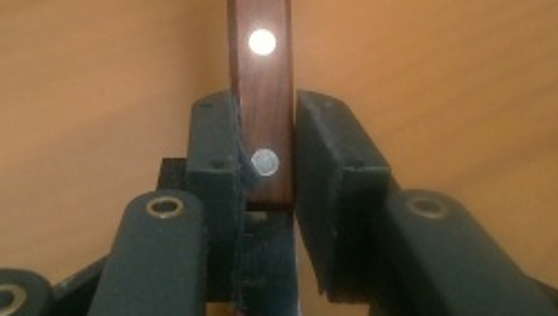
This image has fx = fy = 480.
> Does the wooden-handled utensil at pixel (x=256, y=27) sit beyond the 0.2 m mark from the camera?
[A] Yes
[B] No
[B] No
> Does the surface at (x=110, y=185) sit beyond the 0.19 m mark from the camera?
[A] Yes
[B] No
[B] No
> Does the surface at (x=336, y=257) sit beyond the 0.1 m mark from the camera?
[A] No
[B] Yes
[A] No
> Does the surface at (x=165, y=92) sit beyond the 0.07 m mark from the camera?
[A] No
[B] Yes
[B] Yes
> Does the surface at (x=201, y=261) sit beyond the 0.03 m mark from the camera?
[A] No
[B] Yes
[B] Yes
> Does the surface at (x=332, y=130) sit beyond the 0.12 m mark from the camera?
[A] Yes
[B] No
[B] No
